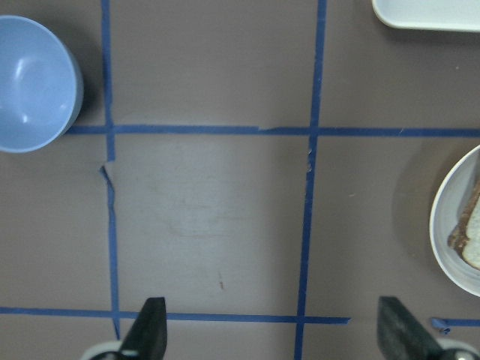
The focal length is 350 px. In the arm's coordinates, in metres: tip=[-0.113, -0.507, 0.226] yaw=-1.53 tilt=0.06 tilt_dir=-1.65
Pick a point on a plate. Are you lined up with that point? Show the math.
Plate: pixel (454, 193)
Spot straight below the gripper: (242, 208)
Gap right in the image ≈ 0.237 m
Gap up in the image ≈ 0.013 m
Image right, in the arm's axes = (cos(yaw), sin(yaw)) = (cos(-1.53), sin(-1.53)) = (0.041, -0.999)
Image up, in the arm's axes = (-sin(yaw), cos(yaw)) = (0.999, 0.041)
Move = gap right · image right + gap up · image up = 0.237 · (0.041, -0.999) + 0.013 · (0.999, 0.041) = (0.023, -0.236) m
Goal = tip + move = (-0.113, -0.507) + (0.023, -0.236) = (-0.090, -0.743) m
Distance to move = √(0.023² + (-0.236)²) = 0.237 m
Lined up (within 0.02 m)? 0.237 ≥ 0.02, so no
